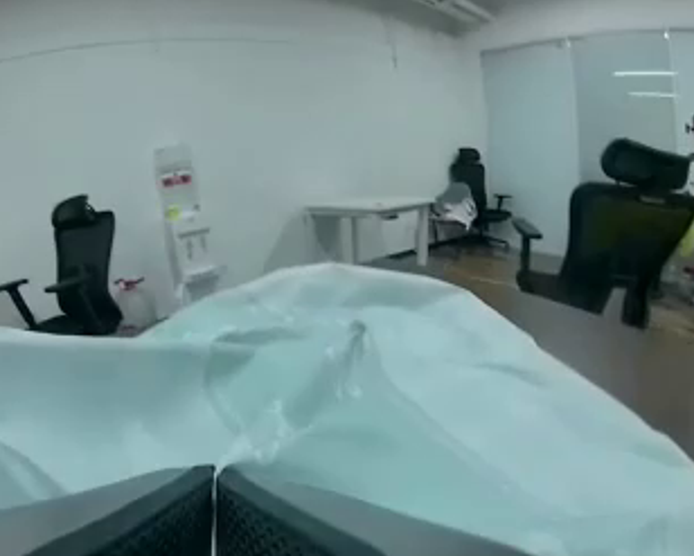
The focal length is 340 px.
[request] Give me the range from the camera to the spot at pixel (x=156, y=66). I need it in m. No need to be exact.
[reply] About 1.96 metres.
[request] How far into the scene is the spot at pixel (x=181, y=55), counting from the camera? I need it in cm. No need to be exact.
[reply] It's 206 centimetres away.
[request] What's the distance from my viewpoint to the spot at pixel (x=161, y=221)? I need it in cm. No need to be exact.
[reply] Close to 218 centimetres.
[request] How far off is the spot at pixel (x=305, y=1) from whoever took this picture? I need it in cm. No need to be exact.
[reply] It's roughly 270 centimetres from the lens.
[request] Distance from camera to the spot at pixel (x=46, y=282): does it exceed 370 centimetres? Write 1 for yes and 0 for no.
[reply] 0
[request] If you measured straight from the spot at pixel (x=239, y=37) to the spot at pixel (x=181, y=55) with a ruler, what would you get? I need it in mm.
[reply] The distance is about 533 millimetres.
